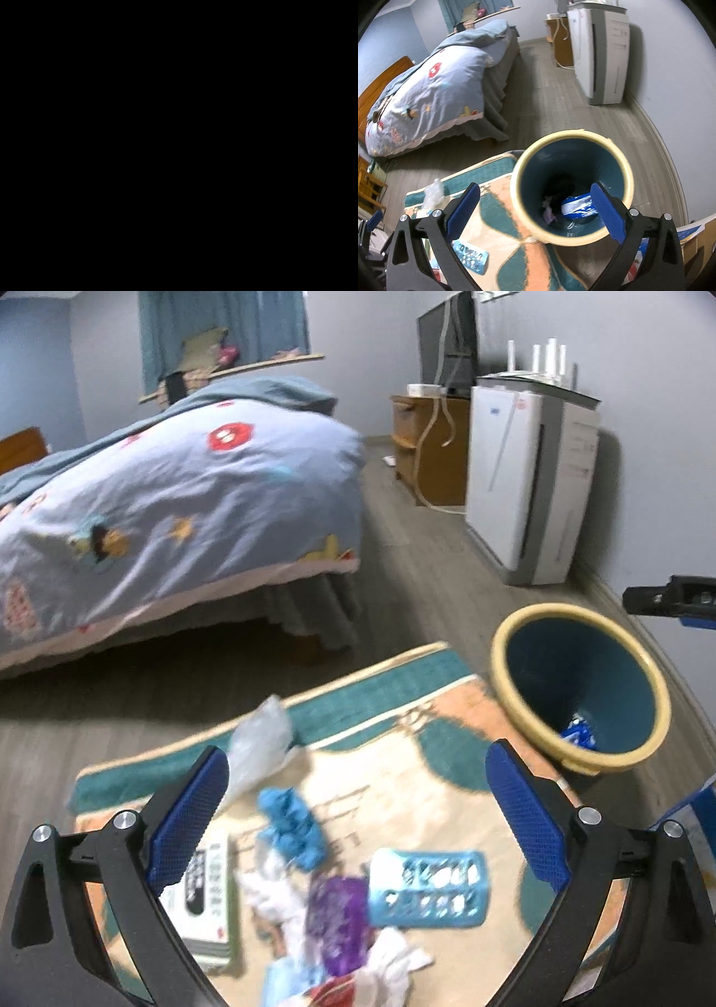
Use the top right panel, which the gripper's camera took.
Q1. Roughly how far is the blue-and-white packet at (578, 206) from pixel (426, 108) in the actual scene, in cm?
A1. 69.6

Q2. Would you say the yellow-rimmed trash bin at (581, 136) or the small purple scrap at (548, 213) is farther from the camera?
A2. small purple scrap

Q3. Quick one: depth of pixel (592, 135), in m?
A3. 0.309

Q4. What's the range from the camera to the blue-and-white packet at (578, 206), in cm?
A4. 38.5

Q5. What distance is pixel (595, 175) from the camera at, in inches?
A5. 15.4

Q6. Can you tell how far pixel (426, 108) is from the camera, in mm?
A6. 438

